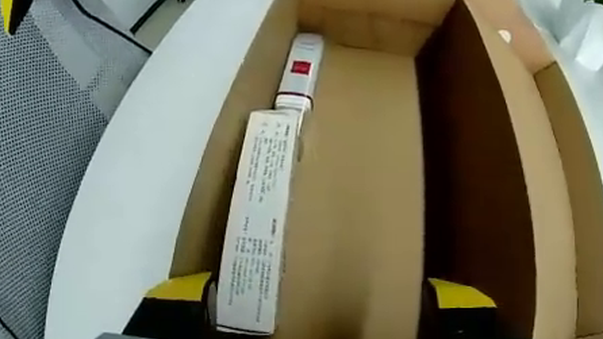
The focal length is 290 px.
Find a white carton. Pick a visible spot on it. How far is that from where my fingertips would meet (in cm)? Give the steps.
Where the fingertips would meet: pixel (344, 264), depth: about 12.8 cm
White carton: pixel (250, 266), depth: about 11.6 cm
Forward = object depth - fingertip depth = 11.6 - 12.8 = -1.2 cm
Right of the fingertips: about -4.2 cm
Down from the fingertips: about -0.3 cm
Total distance = sqrt(forward^2 + right^2 + down^2) = sqrt((-1.2)^2 + (-4.2)^2 + (-0.3)^2) = 4.4 cm
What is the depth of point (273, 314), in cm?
10.6
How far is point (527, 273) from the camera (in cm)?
9.6
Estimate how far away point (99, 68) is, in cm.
22.4
